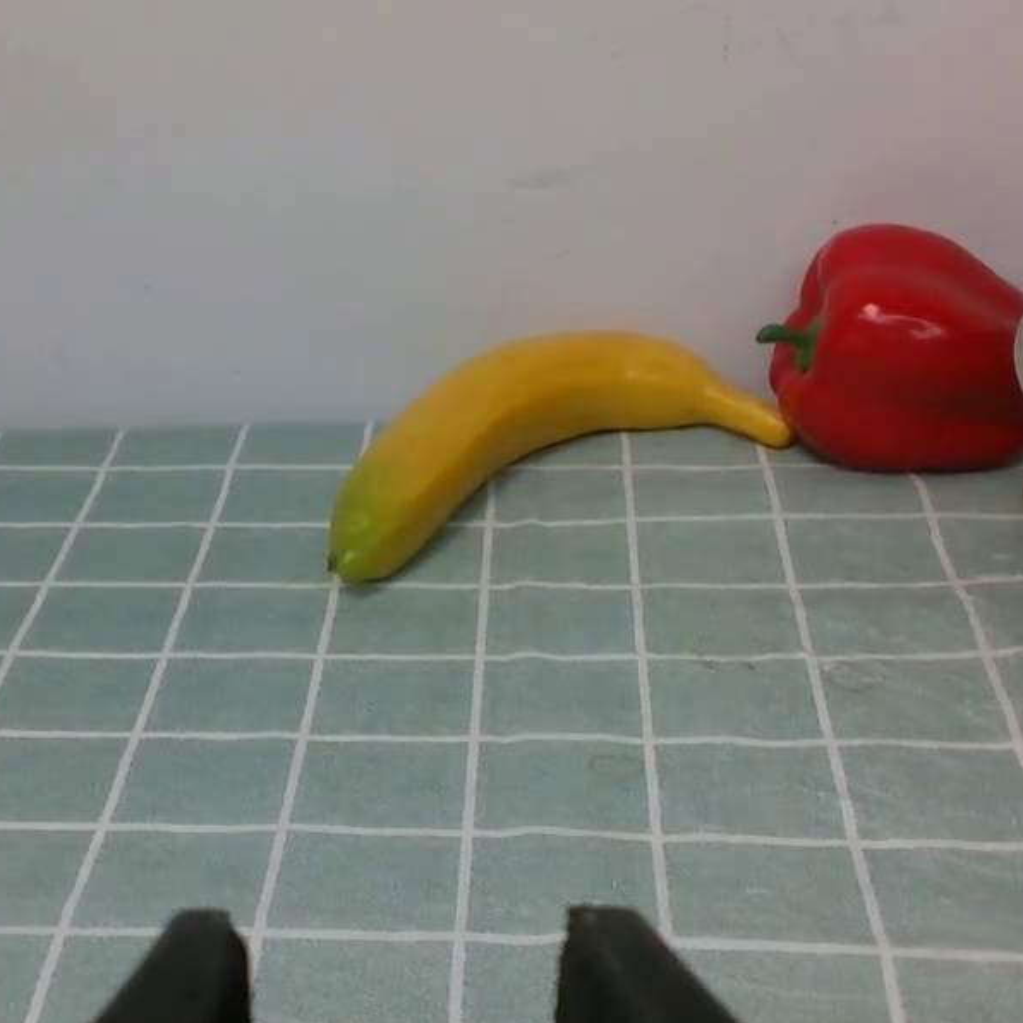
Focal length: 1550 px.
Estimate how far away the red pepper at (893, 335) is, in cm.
50.6
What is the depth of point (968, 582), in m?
0.463
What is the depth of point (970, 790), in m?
0.389
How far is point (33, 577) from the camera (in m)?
0.495
